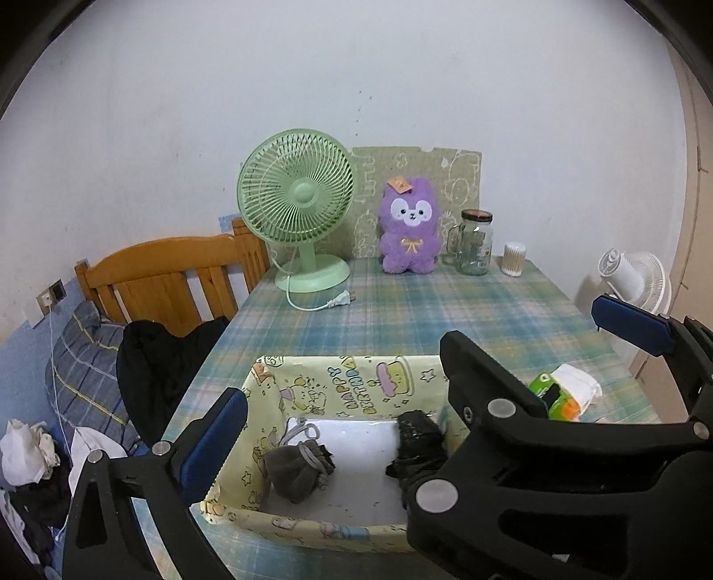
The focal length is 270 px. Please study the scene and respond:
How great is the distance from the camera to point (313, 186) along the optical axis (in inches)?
16.47

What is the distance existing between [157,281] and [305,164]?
0.67 m

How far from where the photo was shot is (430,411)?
0.26 meters

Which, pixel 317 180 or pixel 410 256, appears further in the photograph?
pixel 410 256

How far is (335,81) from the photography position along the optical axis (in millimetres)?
459

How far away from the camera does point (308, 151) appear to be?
39.6 centimetres

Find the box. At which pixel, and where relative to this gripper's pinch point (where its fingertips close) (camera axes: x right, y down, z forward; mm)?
(312, 384), offset (-44, 34, 124)

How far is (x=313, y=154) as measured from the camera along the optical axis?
0.40 m

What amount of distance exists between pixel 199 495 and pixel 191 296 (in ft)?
2.83

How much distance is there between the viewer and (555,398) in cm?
23.3

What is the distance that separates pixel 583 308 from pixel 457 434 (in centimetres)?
91.0

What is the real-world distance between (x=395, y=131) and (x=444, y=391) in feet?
1.84

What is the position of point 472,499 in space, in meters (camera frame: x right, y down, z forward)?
(0.020, 0.034, 0.038)

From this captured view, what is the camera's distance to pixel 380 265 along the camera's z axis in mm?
650

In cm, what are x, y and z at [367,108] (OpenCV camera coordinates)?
(1.8, -46.2, 49.7)

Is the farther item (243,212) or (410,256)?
(410,256)

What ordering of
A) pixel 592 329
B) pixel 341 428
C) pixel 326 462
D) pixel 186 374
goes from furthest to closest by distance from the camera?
pixel 186 374
pixel 592 329
pixel 341 428
pixel 326 462

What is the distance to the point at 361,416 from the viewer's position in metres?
0.27
